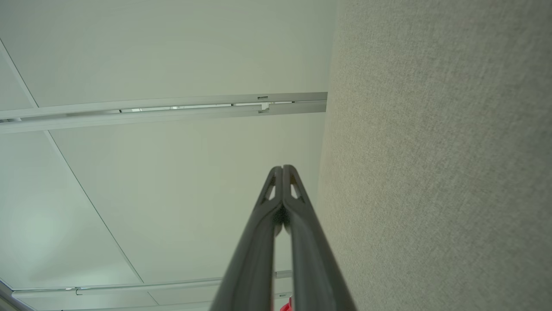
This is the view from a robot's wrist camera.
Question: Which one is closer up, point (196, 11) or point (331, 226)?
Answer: point (331, 226)

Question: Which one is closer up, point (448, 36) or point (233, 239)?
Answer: point (448, 36)

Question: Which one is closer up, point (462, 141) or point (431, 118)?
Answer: point (462, 141)

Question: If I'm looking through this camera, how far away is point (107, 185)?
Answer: 84.2 centimeters

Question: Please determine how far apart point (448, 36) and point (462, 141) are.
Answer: 6.9 centimeters

